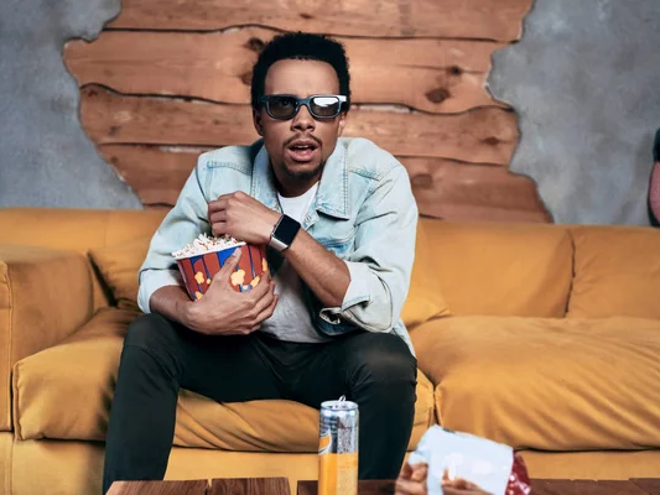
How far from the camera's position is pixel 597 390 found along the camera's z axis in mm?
1861

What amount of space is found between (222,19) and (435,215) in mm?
1016

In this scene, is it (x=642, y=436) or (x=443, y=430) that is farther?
(x=642, y=436)

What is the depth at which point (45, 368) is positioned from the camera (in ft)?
5.90

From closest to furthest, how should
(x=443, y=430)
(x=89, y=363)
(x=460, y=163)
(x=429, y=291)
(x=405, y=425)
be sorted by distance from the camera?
(x=443, y=430), (x=405, y=425), (x=89, y=363), (x=429, y=291), (x=460, y=163)

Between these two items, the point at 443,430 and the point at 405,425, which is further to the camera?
the point at 405,425

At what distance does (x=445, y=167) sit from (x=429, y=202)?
135mm

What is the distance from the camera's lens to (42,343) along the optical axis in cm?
195

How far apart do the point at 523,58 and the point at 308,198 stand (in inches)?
52.9

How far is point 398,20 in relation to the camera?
284 centimetres

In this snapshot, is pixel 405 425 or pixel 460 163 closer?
pixel 405 425

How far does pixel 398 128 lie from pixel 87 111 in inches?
42.7

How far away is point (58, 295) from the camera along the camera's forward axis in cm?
208

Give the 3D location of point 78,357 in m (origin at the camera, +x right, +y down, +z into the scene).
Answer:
(-0.57, 0.25, 1.83)

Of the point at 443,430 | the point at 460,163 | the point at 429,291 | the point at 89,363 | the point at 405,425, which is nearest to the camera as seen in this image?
the point at 443,430

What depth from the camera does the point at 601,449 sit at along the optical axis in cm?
191

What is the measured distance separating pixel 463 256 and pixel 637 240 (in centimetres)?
56

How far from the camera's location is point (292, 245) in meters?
1.66

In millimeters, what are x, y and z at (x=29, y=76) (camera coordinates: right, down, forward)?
(-1036, -591, 2783)

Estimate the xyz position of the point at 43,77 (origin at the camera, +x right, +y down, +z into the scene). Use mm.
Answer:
(-986, -587, 2788)

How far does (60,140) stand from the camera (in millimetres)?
2806

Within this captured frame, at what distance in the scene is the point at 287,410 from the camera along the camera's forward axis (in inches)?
69.4

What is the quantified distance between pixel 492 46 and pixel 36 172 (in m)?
1.66
